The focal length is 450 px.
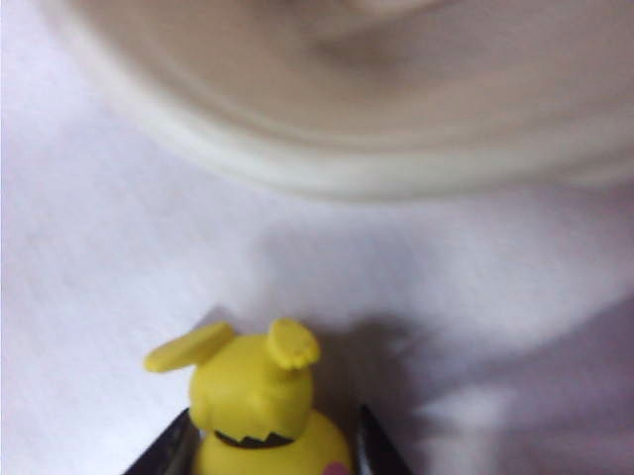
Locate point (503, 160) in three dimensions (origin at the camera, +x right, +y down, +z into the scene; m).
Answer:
(0.037, -0.016, 0.093)

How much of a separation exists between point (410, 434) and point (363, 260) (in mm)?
43

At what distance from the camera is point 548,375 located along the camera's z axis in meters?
0.100

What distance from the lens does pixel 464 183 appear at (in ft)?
0.312

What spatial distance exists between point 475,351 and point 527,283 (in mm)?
19

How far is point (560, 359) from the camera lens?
9.9cm

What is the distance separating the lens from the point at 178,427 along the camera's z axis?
0.280ft

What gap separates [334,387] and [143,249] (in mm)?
56

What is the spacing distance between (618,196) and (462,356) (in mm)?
46

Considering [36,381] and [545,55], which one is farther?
[36,381]

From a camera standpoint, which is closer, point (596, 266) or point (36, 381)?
point (596, 266)

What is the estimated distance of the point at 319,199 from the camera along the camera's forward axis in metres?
0.099

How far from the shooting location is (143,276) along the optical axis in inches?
4.25

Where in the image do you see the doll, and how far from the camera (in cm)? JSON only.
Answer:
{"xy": [260, 391], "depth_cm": 7.9}

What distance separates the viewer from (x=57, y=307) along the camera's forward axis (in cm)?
11.2

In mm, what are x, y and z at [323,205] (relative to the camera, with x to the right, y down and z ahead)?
(0, -7, 100)

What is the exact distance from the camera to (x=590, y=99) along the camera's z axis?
0.089 metres
